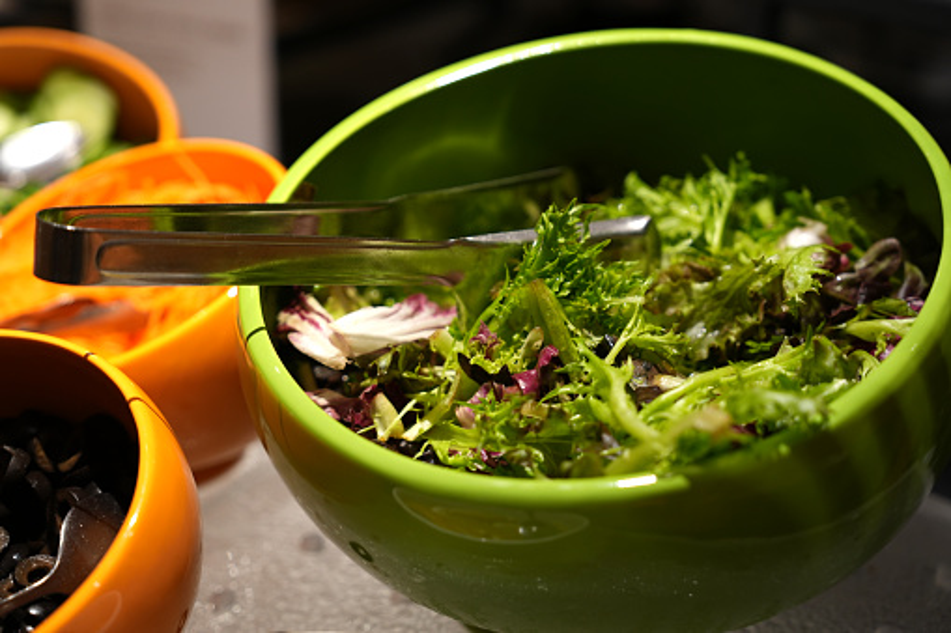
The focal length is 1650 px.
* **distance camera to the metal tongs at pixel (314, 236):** 52.9cm
